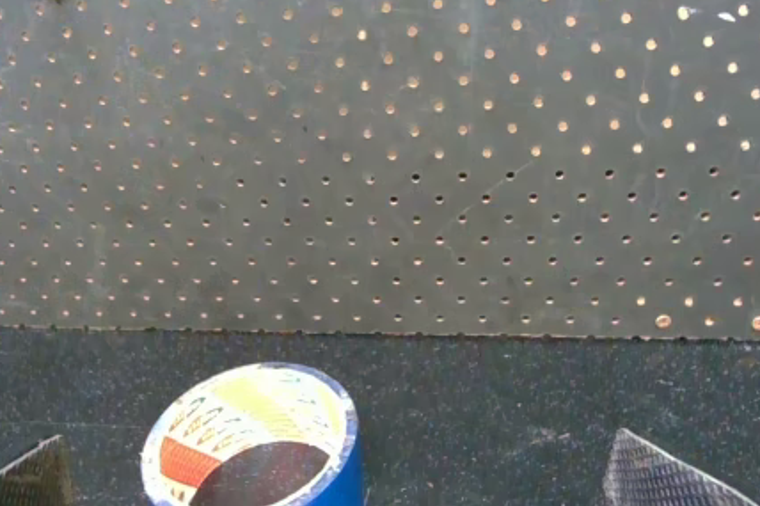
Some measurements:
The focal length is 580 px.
Distance, please: fingertips to the tape roll seen at (256, 460). I need it in millimeters. Roughly is fine. Leave out the unit.
=> 205
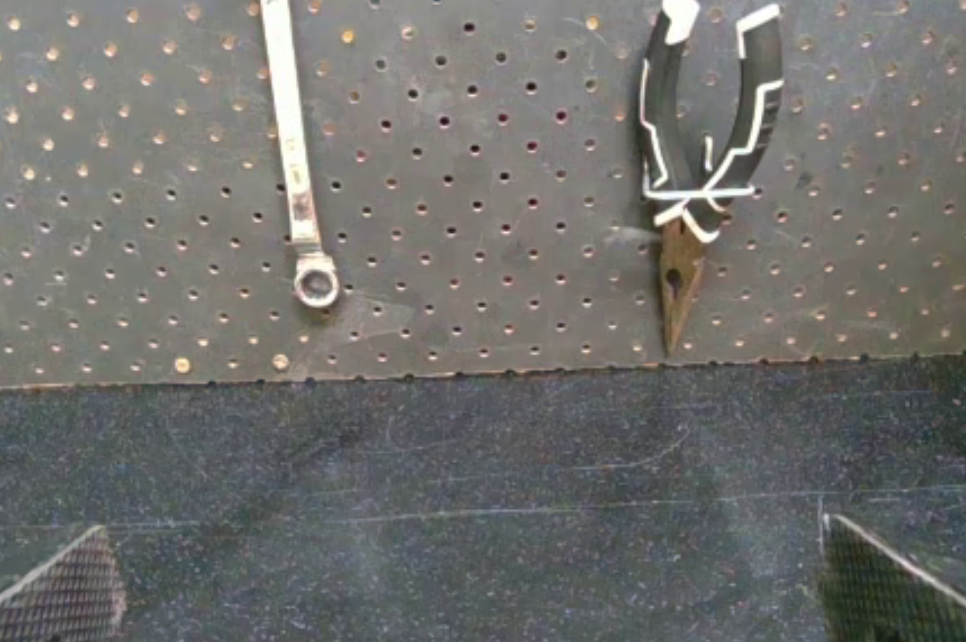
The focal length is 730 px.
Distance, please: fingertips to the wrench seen at (286, 104). I need it in millimeters. Roughly is fine. Leave out the unit.
=> 253
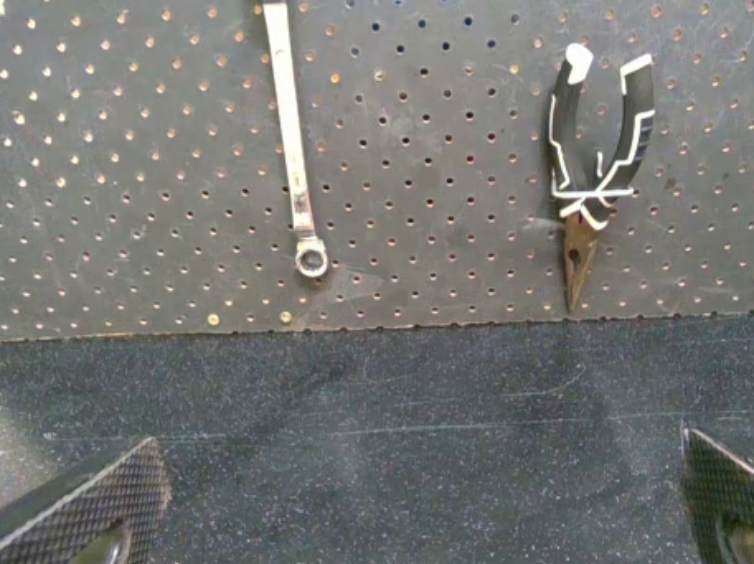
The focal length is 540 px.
Distance, please: fingertips to the pegboard seen at (89, 167). I need it in millimeters. Roughly is fine. Leave out the unit.
=> 327
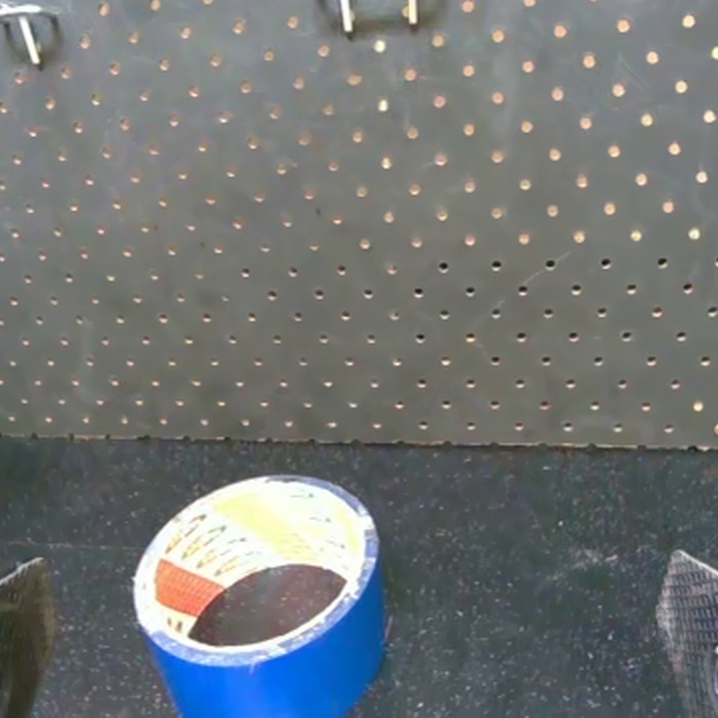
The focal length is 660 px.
Distance, please: fingertips to the glossy blue tape roll seen at (271, 676). I need it in millimeters. Roughly is fine. Leave out the unit.
=> 133
